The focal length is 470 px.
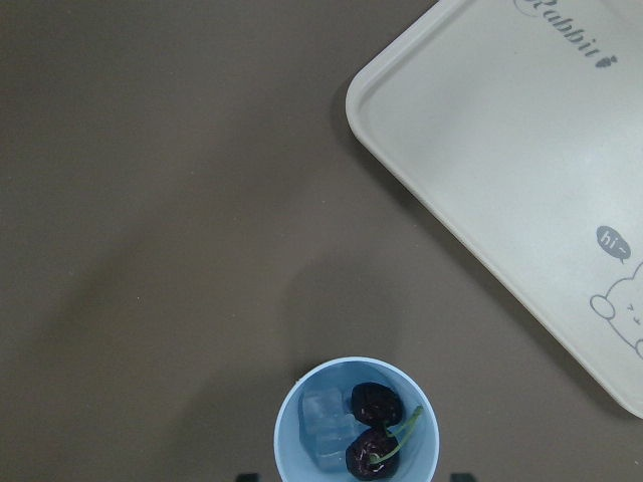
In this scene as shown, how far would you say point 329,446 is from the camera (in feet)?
0.93

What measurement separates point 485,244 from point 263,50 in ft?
0.67

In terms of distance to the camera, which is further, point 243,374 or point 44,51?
point 44,51

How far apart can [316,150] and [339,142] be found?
0.054 ft

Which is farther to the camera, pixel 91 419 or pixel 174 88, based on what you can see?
pixel 174 88

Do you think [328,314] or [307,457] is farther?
[328,314]

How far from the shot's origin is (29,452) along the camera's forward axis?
0.940 feet

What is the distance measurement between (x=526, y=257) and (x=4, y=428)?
35.2cm

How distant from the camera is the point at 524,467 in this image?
11.69 inches

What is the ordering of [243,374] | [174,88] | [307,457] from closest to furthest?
1. [307,457]
2. [243,374]
3. [174,88]

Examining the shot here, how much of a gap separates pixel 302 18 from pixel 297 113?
72mm

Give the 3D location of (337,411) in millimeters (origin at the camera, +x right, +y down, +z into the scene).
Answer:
(9, 103, 288)

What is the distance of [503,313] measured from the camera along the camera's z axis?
1.017ft

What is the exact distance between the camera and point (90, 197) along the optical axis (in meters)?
0.31

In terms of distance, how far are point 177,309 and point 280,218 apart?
90 millimetres

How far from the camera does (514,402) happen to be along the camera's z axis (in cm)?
30.2

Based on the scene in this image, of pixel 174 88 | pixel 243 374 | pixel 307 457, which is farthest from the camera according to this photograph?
pixel 174 88

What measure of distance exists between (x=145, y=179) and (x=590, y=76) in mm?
322

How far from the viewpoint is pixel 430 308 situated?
30.9 cm

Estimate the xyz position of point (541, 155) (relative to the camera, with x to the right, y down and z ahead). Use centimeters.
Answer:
(15.3, -6.2, 32.6)

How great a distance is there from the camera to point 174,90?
1.059 ft

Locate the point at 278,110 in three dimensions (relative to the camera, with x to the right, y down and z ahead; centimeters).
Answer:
(-3.0, -9.2, 32.4)

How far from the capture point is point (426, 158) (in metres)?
0.32
